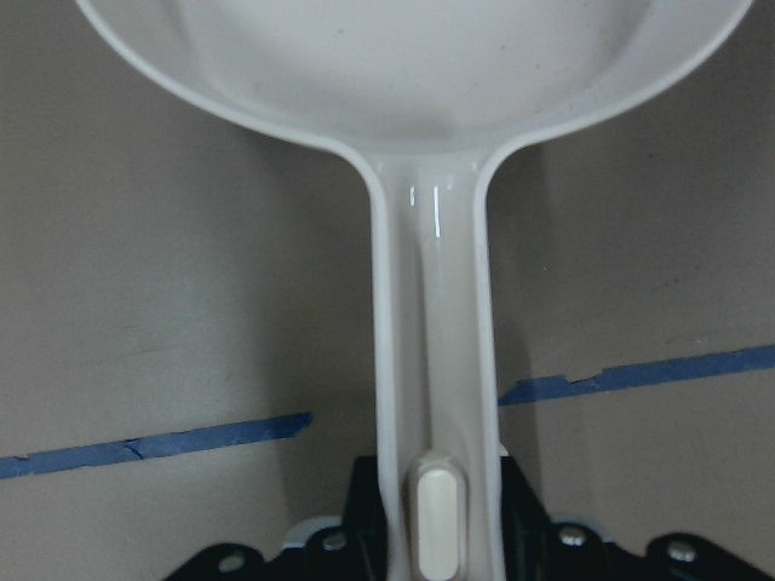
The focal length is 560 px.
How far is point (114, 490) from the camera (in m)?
0.25
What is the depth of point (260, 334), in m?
0.24
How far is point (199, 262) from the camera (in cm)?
23.7
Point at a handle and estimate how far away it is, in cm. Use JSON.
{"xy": [437, 398], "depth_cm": 15.3}
